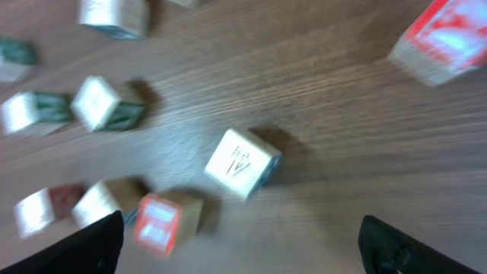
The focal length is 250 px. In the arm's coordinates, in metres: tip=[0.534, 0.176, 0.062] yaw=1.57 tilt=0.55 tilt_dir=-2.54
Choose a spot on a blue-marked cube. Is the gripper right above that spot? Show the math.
Blue-marked cube: at (243, 161)
Where the gripper would land: (276, 192)
Offset right in the picture ≈ -0.012 m
Offset up in the picture ≈ 0.022 m
Picture right, in the arm's axes = (cos(yaw), sin(yaw)) = (cos(1.57), sin(1.57)) = (0.001, 1.000)
Picture up, in the arm's axes = (-sin(yaw), cos(yaw)) = (-1.000, 0.001)
Move = offset right · picture right + offset up · picture up = -0.012 · (0.001, 1.000) + 0.022 · (-1.000, 0.001) = (-0.022, -0.012) m
Goal = tip + move = (0.534, 0.176) + (-0.022, -0.012) = (0.512, 0.164) m
Distance to move = √((-0.022)² + (-0.012)²) = 0.025 m
Lined up (within 0.02 m)? 0.025 ≥ 0.02, so no
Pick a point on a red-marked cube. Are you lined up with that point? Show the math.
Red-marked cube: at (164, 221)
Where the gripper would land: (276, 192)
Offset right in the picture ≈ -0.065 m
Offset up in the picture ≈ -0.018 m
Picture right, in the arm's axes = (cos(yaw), sin(yaw)) = (cos(1.57), sin(1.57)) = (0.001, 1.000)
Picture up, in the arm's axes = (-sin(yaw), cos(yaw)) = (-1.000, 0.001)
Move = offset right · picture right + offset up · picture up = -0.065 · (0.001, 1.000) + (-0.018) · (-1.000, 0.001) = (0.018, -0.065) m
Goal = tip + move = (0.534, 0.176) + (0.018, -0.065) = (0.552, 0.111) m
Distance to move = √(0.018² + (-0.065)²) = 0.067 m
Lined up (within 0.02 m)? 0.067 ≥ 0.02, so no
